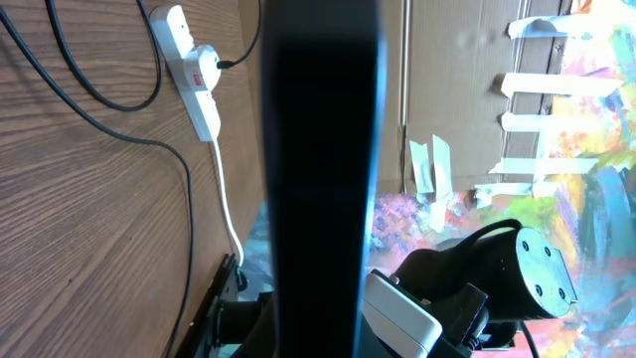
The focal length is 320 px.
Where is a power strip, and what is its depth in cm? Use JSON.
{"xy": [191, 61], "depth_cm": 43.5}
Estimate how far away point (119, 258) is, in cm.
32.4
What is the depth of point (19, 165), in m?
0.23
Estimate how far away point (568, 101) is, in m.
0.94
